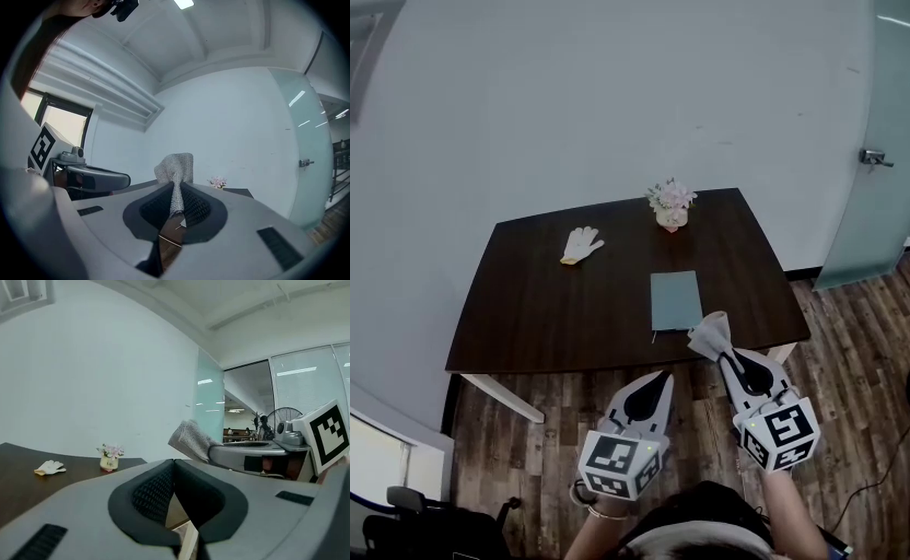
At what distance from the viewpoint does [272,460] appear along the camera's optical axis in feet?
0.36

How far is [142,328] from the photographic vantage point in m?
1.13

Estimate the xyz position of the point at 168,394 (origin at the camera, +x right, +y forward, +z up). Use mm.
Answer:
(-81, 1410, 319)

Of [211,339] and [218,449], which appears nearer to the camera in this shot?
[218,449]

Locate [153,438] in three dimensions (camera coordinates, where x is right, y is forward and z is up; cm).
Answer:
(-23.9, 126.8, -20.9)

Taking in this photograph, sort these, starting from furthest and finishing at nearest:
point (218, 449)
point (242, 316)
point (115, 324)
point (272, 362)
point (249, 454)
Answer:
point (242, 316)
point (272, 362)
point (115, 324)
point (218, 449)
point (249, 454)

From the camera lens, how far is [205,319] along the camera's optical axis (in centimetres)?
226.3

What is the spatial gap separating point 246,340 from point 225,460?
2923 mm

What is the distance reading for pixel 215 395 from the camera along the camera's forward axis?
208.9 centimetres

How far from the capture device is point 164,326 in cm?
134.7

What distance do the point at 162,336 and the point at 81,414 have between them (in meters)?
1.36

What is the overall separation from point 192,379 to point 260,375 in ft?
5.91

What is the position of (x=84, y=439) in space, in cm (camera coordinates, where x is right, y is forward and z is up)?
(-75.0, 82.5, -18.8)

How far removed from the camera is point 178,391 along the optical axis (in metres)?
1.52

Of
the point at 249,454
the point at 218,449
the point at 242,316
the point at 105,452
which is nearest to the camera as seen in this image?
the point at 249,454

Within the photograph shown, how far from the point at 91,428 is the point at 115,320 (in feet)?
3.83

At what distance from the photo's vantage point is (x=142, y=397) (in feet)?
3.87

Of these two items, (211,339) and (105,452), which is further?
(211,339)

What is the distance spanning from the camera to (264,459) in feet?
0.38

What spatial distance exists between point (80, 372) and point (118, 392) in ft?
1.27

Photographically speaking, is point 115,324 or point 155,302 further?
point 155,302

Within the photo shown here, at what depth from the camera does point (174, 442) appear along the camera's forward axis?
171mm

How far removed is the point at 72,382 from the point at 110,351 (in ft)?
1.55
